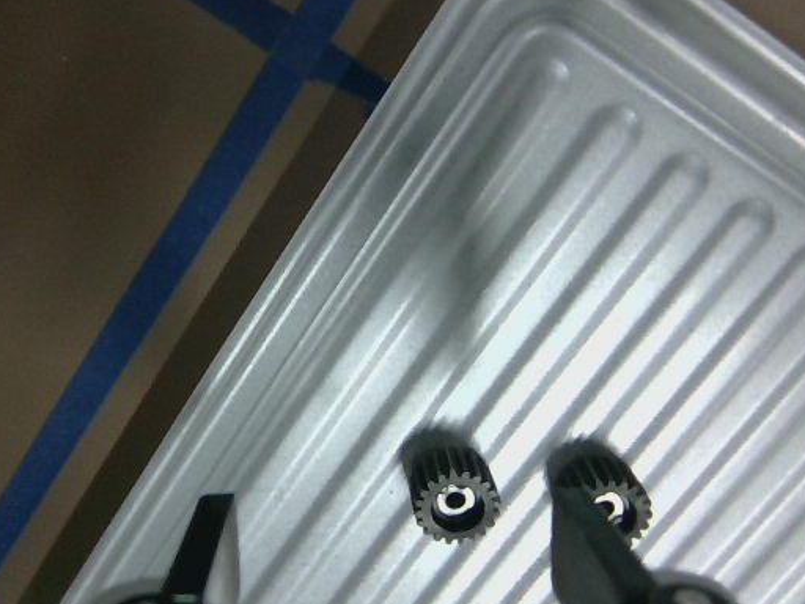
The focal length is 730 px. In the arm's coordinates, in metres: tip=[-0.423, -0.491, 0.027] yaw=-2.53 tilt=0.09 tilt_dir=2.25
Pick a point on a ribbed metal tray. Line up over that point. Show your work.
Ribbed metal tray: pixel (351, 294)
Spot straight below the gripper: (383, 462)
Gap right in the picture ≈ -0.007 m
Gap up in the picture ≈ 0.046 m
Picture right, in the arm's axes = (cos(yaw), sin(yaw)) = (cos(-2.53), sin(-2.53)) = (-0.819, -0.574)
Picture up, in the arm's axes = (-sin(yaw), cos(yaw)) = (0.574, -0.819)
Move = gap right * picture right + gap up * picture up = -0.007 * (-0.819, -0.574) + 0.046 * (0.574, -0.819) = (0.032, -0.034) m
Target = tip + move = (-0.423, -0.491) + (0.032, -0.034) = (-0.391, -0.525) m
Distance to move = sqrt(0.032^2 + (-0.034)^2) = 0.047 m
Lined up before moving (within 0.02 m)? 0.047 >= 0.02, so no
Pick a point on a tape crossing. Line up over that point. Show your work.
Tape crossing: pixel (305, 41)
Spot straight below the gripper: (383, 462)
Gap right in the picture ≈ -0.016 m
Gap up in the picture ≈ 0.105 m
Picture right, in the arm's axes = (cos(yaw), sin(yaw)) = (cos(-2.53), sin(-2.53)) = (-0.819, -0.574)
Picture up, in the arm's axes = (-sin(yaw), cos(yaw)) = (0.574, -0.819)
Move = gap right * picture right + gap up * picture up = -0.016 * (-0.819, -0.574) + 0.105 * (0.574, -0.819) = (0.073, -0.077) m
Target = tip + move = (-0.423, -0.491) + (0.073, -0.077) = (-0.350, -0.568) m
Distance to move = sqrt(0.073^2 + (-0.077)^2) = 0.106 m
Lined up before moving (within 0.02 m)? 0.106 >= 0.02, so no
